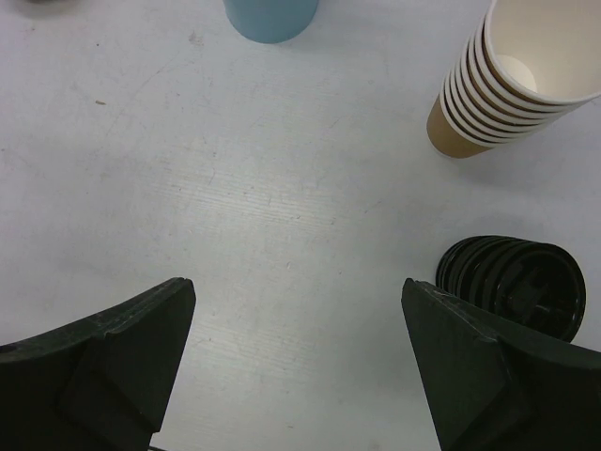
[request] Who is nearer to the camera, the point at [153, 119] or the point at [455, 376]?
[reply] The point at [455, 376]
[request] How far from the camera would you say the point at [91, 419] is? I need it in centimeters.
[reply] 7.9 cm
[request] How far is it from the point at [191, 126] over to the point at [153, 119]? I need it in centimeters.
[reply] 4.4 cm
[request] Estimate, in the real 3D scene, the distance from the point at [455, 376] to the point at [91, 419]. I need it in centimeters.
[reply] 9.2 cm
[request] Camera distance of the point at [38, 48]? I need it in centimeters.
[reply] 42.4 cm
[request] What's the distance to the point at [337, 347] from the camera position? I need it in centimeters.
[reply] 38.0 cm
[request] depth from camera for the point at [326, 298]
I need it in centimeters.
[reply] 38.4 cm
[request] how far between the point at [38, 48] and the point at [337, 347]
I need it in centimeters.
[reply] 47.8 cm
